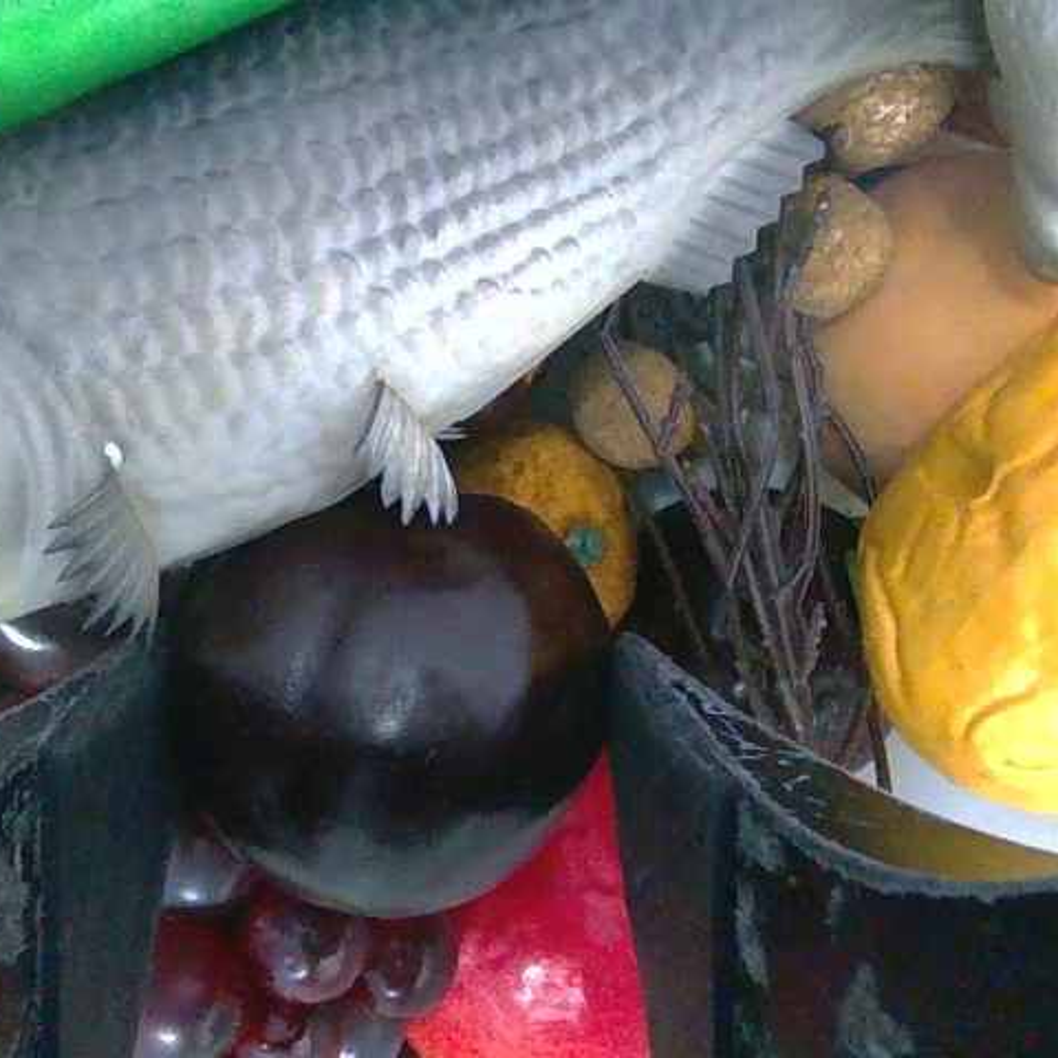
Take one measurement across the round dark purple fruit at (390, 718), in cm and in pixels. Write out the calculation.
Actual span ≈ 5.5 cm
Endpoints: (390, 514), (390, 915)
Span in the image = 915 - 514 = 401 px
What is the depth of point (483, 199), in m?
0.112
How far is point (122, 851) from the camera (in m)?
0.095
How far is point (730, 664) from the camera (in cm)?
15.9
